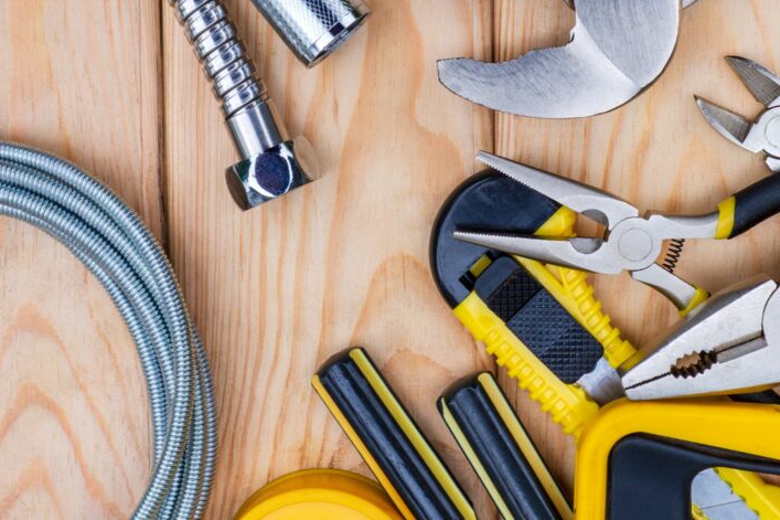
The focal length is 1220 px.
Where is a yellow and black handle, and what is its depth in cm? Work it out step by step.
Position in the image: (524, 298)
Edges: (461, 186), (591, 416)
Size in pixels = √((591 - 461)² + (416 - 186)²) = 264 px
Physical size ≈ 6.8 cm
Distance = focal length · physical size / size in pixels = 1220 · 6.8 / 264 = 31.4 cm
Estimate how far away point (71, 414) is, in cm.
33.2
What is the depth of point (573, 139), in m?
0.323
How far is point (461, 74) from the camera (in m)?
0.311
